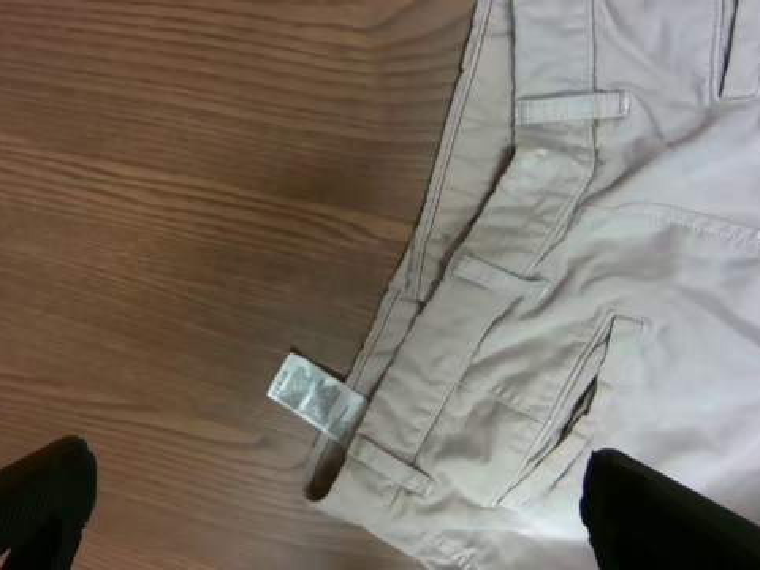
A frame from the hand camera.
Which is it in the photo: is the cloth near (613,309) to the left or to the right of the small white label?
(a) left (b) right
b
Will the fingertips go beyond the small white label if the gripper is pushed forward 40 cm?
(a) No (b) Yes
b
